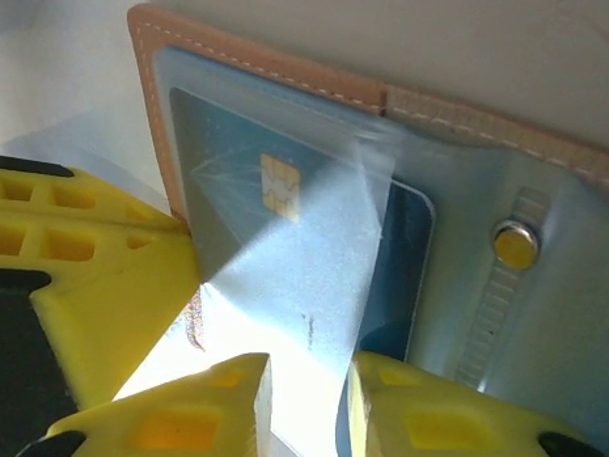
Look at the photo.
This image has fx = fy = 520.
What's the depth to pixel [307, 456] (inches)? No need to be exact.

5 inches

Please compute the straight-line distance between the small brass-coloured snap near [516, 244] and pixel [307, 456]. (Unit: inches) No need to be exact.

4 inches

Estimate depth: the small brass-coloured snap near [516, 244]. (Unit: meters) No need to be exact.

0.06 meters

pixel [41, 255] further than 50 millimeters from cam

Yes

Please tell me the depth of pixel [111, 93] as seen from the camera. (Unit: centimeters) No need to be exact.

12 centimeters

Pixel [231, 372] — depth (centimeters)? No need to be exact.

8 centimeters

